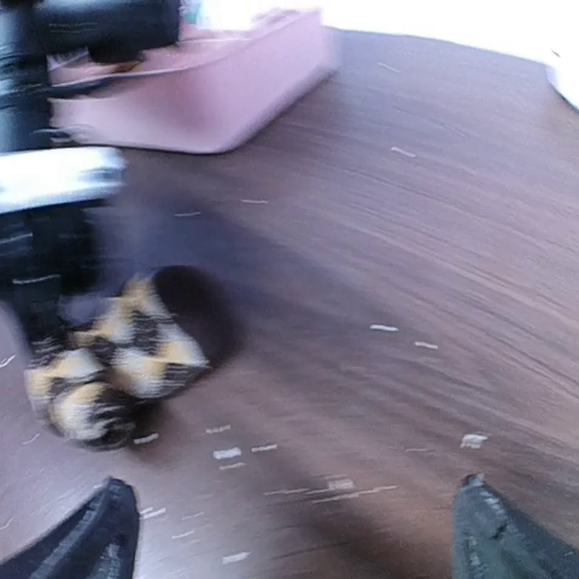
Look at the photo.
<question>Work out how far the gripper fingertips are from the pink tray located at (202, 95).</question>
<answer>11.1 in.</answer>
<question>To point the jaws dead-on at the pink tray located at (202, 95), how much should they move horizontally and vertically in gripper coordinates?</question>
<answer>2.6 in left, then 4.2 in up.</answer>
